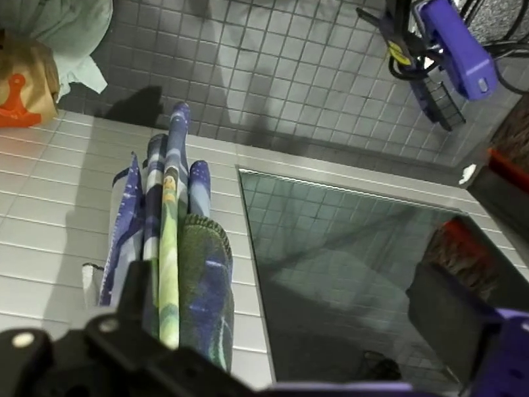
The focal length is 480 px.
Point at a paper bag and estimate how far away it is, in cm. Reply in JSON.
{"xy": [2, 81], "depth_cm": 94.9}
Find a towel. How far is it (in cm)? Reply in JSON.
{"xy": [207, 312], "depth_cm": 55.9}
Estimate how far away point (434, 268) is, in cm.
14.9
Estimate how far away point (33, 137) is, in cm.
113.4
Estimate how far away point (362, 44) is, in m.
1.22
